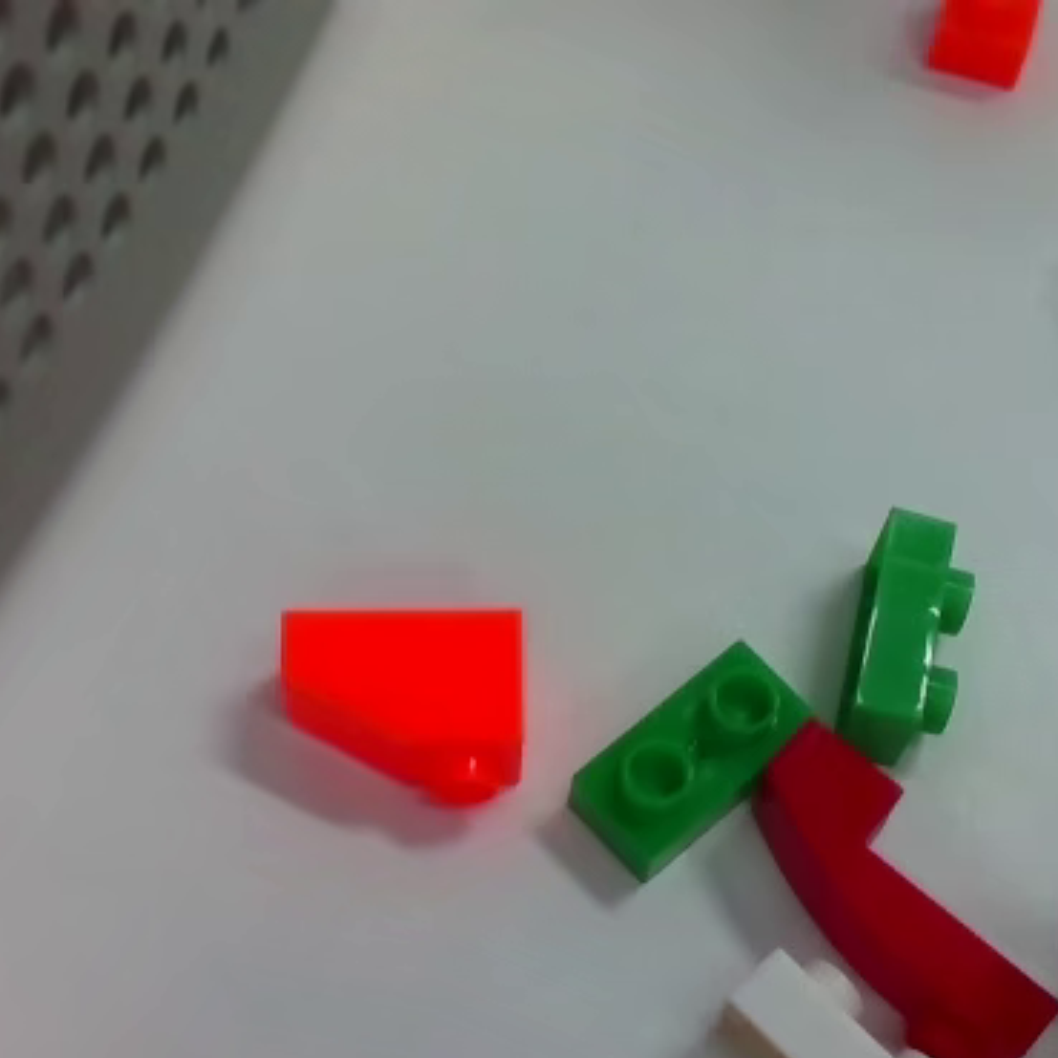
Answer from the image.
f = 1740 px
Q1. So if the bright red block seen at 414,689 were to go to where the green block seen at 660,787 is, what's that move in the camera's left/right, up/down and forward/back?
A1. 1.2 inches to the right; 0.5 inches down; 0.1 inches forward

Q2. Is the bright red block seen at 414,689 too wide to fit between gripper fingers opened all the way to 0.4 inches? True or false?
A2. true

